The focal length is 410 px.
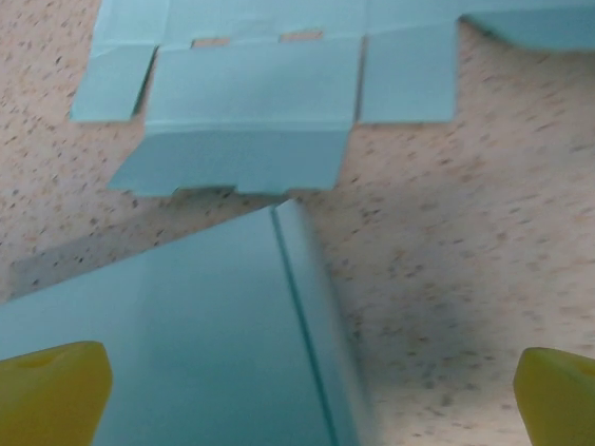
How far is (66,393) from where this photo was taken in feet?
0.264

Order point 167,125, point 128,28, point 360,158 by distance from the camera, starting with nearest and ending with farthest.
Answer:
point 360,158 → point 167,125 → point 128,28

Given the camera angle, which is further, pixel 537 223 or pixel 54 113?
pixel 54 113

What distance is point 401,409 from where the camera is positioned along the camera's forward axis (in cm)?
14.1

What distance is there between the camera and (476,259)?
0.145m

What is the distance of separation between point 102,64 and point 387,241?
0.171 metres

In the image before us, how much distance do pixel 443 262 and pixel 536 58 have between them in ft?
0.288

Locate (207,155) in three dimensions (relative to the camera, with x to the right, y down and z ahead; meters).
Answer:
(-0.039, -0.029, 0.179)

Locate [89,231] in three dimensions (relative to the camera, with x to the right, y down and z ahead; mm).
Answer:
(-96, 4, 190)

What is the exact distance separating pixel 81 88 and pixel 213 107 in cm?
7.9

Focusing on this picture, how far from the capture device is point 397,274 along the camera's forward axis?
15.1 cm

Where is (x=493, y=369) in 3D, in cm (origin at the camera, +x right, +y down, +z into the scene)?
(6.6, 4.9, 13.6)

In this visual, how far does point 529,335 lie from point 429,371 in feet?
0.115

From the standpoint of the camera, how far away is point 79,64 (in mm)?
216

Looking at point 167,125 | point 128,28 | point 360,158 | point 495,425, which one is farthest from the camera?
point 128,28

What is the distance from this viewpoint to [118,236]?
0.186 m

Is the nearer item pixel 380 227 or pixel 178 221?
pixel 380 227

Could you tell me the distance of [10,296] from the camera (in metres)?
0.194

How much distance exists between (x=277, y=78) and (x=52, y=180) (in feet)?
0.401

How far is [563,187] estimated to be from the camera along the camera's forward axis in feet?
0.467

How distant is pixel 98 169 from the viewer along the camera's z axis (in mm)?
197

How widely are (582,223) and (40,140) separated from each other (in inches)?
9.65

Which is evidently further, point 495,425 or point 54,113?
point 54,113
